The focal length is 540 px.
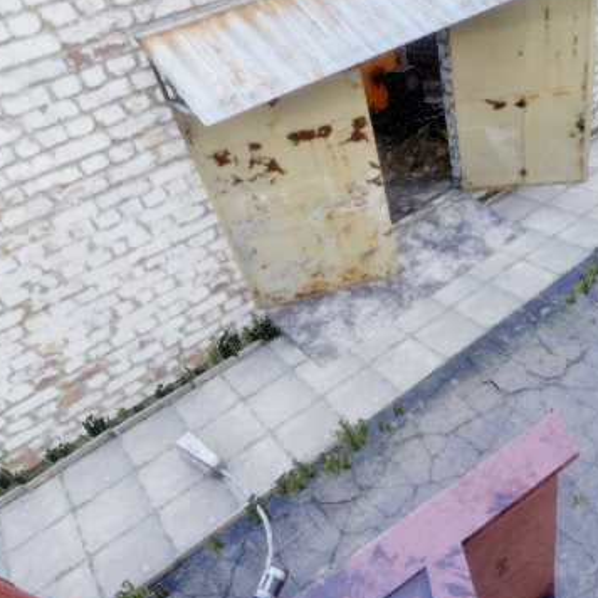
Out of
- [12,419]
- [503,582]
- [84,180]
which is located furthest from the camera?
[12,419]

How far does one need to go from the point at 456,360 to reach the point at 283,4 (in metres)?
6.17

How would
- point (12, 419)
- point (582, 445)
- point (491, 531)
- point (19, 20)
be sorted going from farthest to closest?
point (12, 419), point (19, 20), point (582, 445), point (491, 531)

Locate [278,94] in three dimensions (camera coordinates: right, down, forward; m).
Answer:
(-0.22, -2.75, 7.60)

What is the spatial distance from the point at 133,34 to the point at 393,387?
6360 mm

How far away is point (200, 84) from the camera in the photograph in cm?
762

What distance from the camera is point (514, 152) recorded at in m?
11.4

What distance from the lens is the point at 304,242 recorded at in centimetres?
1000

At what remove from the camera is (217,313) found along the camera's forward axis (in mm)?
10369

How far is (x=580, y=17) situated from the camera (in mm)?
9493

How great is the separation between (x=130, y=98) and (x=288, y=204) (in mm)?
2813

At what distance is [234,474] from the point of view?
325 inches

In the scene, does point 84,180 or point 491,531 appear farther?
point 84,180

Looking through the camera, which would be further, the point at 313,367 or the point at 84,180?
the point at 313,367

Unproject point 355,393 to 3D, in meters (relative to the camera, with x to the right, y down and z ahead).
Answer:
(0.98, 1.59, 8.82)

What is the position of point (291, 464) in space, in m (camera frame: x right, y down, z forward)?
(-0.07, 2.51, 8.06)

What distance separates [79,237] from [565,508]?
7.81m

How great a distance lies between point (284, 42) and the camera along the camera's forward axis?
8090 mm

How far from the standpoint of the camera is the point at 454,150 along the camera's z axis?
39.2 feet

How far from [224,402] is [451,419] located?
157 inches

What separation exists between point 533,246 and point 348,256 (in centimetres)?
393

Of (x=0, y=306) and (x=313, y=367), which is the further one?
(x=313, y=367)

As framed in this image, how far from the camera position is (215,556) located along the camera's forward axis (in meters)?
7.21
